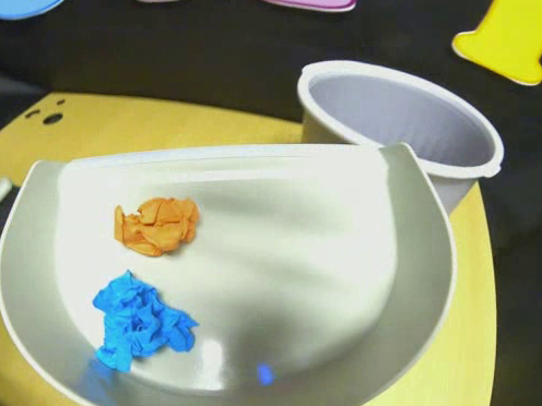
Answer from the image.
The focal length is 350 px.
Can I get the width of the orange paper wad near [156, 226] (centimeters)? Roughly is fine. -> 4 centimeters
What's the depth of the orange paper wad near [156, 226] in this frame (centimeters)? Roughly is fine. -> 17 centimeters
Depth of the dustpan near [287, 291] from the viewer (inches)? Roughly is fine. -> 6 inches
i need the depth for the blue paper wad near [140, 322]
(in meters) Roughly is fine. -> 0.16 meters
